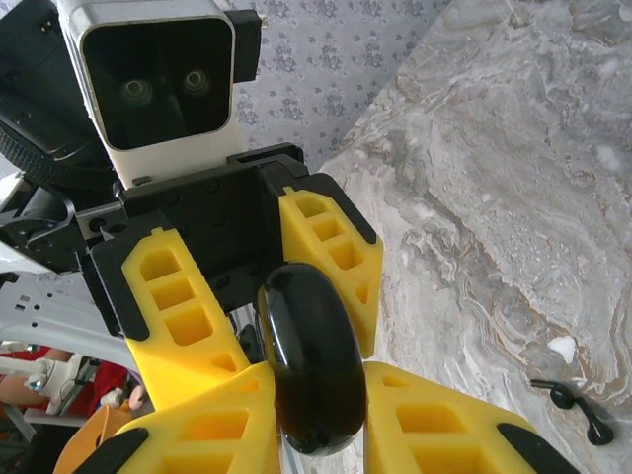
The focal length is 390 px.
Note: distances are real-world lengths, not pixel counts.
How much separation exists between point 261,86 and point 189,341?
0.659 metres

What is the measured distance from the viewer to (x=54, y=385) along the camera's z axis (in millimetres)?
1237

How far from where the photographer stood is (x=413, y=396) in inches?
2.86

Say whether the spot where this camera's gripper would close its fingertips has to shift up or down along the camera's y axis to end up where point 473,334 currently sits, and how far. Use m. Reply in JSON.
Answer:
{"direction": "down", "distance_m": 0.057}

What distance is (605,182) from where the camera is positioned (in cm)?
33.9

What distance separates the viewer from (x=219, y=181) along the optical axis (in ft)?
0.485

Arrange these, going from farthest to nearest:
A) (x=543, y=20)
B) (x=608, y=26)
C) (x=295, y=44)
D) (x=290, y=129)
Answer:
(x=290, y=129) > (x=295, y=44) > (x=543, y=20) > (x=608, y=26)

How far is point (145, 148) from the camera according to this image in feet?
0.425

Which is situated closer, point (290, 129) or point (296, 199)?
point (296, 199)

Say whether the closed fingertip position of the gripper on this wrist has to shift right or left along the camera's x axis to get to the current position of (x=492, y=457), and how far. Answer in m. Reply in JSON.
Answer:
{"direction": "right", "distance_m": 0.024}

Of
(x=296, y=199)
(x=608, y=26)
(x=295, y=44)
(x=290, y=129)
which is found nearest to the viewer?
(x=296, y=199)

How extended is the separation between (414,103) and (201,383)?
60.1 centimetres

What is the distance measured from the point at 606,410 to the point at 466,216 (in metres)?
0.224

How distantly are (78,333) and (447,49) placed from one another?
0.652 meters

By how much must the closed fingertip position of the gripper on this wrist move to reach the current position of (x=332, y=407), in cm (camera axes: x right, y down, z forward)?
(0.2, 0.0, -1.4)

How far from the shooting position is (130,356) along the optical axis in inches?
18.06

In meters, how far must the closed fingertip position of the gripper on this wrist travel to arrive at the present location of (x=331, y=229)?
0.062

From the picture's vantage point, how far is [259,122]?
0.720 metres

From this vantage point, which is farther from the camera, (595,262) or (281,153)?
(595,262)

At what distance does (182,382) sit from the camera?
9.8 cm

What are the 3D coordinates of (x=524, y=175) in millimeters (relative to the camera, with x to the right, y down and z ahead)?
(218, -65, 403)

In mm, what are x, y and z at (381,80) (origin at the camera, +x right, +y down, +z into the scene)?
(127, -310, 760)

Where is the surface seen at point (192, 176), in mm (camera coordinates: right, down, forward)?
(-47, -23, 145)

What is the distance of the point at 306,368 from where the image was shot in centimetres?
7.9

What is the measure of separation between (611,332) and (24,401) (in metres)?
1.651

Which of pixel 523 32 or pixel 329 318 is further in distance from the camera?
pixel 523 32

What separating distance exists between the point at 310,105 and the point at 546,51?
0.402 m
